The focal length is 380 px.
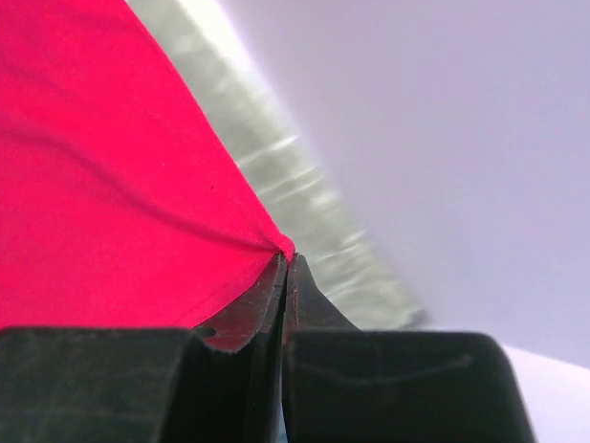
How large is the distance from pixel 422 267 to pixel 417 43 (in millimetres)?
304

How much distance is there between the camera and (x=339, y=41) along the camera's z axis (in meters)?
0.332

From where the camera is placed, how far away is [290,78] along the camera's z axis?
421mm

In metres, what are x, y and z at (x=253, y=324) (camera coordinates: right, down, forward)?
(-0.009, 0.022, 0.079)

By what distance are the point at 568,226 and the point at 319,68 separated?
0.262m

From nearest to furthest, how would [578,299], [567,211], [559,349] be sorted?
[567,211], [578,299], [559,349]

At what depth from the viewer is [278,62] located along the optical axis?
1.366ft

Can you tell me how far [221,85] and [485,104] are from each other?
29.0 centimetres

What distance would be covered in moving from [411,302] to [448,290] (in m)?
0.091

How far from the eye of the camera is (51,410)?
1.19 inches

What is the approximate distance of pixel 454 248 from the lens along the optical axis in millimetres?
419

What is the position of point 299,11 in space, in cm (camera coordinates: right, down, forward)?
(0.4, -19.3, 34.0)

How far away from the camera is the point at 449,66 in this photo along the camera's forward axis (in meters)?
0.272

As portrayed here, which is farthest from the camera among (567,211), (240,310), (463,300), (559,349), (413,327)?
(413,327)

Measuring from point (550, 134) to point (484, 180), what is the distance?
75 mm

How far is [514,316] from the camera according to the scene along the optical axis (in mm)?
426

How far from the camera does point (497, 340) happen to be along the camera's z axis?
1.599 ft

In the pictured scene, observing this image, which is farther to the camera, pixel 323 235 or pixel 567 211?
pixel 323 235

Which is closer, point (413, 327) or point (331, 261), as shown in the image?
point (331, 261)

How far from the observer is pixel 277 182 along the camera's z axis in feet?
1.541

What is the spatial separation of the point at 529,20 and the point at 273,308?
0.236 metres

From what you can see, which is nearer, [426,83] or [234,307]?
[234,307]

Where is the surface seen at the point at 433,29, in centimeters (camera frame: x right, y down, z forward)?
(9.8, -13.6, 26.1)
